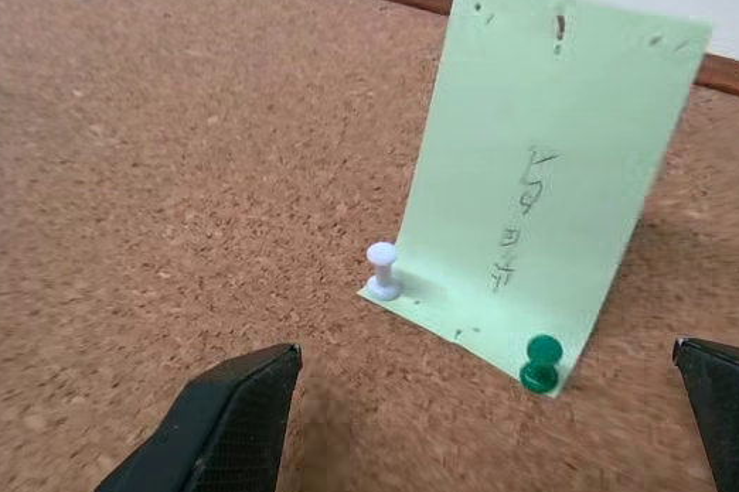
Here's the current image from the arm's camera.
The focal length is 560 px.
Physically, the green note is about 2.9 inches in length.
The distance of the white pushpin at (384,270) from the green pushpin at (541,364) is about 1.6 inches.
